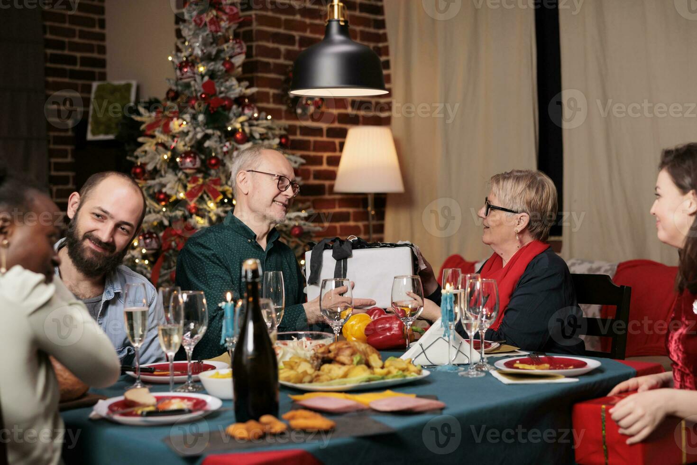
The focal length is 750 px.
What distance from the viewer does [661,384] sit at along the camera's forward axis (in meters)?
1.84

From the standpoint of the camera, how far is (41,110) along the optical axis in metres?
5.90

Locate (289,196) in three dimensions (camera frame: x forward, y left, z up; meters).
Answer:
(2.99, 0.23, 0.14)

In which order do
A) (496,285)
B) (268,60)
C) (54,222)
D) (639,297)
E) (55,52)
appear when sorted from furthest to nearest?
(55,52), (268,60), (639,297), (496,285), (54,222)

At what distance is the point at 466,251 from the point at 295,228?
3.90 ft

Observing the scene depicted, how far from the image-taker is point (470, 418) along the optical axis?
148cm

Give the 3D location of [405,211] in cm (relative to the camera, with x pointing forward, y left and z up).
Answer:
(529, -40, 15)

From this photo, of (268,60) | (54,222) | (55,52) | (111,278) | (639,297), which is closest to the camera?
(54,222)

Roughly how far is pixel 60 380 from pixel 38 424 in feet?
0.92

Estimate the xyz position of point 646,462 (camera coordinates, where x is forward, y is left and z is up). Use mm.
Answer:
(1593, -629, -485)

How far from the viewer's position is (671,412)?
160 cm

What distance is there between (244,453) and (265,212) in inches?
70.4

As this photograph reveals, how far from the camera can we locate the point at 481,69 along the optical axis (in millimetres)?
4832

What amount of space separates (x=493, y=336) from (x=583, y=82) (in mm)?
2413

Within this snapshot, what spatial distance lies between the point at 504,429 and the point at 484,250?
3351 millimetres

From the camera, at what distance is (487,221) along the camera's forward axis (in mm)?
2727

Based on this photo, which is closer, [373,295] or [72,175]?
[373,295]

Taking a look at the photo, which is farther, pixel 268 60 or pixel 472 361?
pixel 268 60

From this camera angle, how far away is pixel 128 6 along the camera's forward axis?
6.14 m

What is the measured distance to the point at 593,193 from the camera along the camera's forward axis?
424cm

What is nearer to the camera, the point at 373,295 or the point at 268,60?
the point at 373,295

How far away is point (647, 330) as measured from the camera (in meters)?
3.56

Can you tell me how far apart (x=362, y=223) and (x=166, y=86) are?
1.87m
